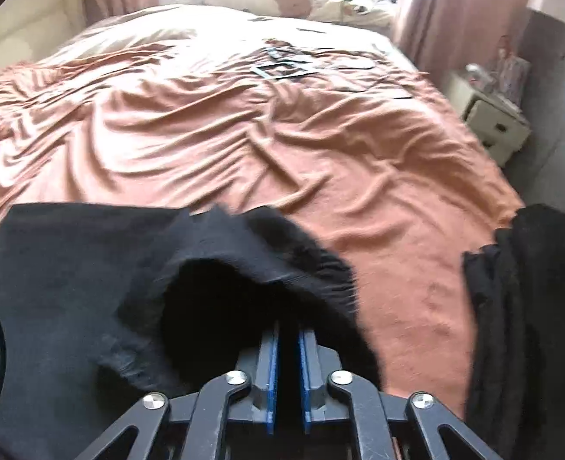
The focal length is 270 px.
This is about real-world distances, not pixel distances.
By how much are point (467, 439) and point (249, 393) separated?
6.3cm

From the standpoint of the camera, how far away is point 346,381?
0.070m

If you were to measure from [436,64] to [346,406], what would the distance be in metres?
1.621

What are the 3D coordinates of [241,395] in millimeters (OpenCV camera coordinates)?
(-12, 47, 67)

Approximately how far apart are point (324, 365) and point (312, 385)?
1.4 centimetres

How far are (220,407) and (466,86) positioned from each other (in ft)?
4.961

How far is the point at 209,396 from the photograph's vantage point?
6.3 centimetres

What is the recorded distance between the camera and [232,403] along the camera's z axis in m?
0.064

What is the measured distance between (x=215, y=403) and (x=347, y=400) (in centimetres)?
3.7

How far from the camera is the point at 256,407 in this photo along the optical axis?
0.211 ft

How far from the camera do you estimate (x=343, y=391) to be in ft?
0.216

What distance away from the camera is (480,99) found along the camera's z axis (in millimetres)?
937

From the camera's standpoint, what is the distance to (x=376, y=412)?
0.181 ft

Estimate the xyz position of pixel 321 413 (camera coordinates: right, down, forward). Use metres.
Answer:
(0.011, 0.050, 0.061)

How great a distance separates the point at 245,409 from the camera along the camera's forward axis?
0.206 feet

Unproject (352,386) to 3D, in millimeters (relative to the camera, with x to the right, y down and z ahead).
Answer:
(20, 45, 68)

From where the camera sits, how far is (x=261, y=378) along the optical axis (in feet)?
0.238
